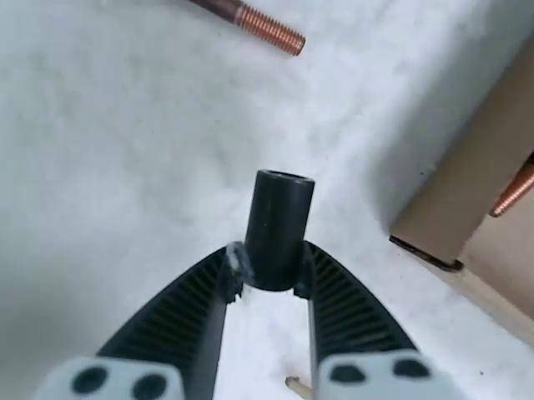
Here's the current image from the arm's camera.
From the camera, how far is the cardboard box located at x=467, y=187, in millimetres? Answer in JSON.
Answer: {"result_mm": 153}
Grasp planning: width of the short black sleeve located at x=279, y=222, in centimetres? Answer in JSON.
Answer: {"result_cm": 1.8}
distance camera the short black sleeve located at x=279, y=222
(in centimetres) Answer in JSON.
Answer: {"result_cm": 11.7}
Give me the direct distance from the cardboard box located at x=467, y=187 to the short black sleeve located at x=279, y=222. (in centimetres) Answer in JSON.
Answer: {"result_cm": 8.6}
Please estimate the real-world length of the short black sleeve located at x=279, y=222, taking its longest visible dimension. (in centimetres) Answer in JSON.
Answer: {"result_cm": 3.8}
